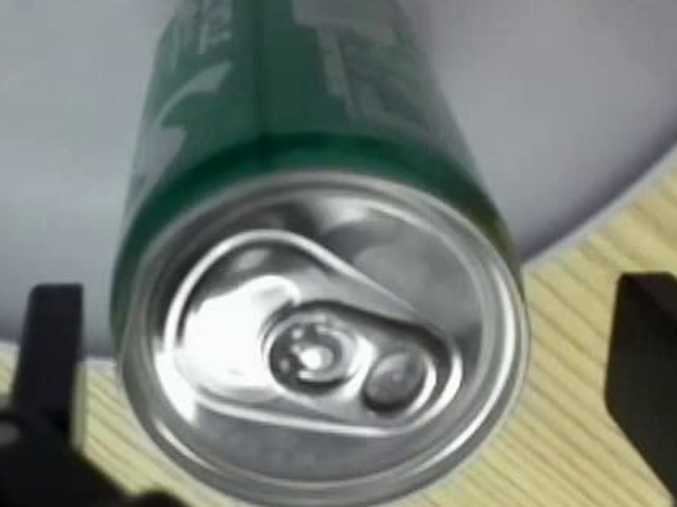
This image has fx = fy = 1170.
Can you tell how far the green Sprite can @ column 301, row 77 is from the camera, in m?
0.169
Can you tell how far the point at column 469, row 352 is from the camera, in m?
0.149
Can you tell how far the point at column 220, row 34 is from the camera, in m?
0.195
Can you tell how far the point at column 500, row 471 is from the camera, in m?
0.301
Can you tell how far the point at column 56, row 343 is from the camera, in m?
0.136
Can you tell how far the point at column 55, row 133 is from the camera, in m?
0.248
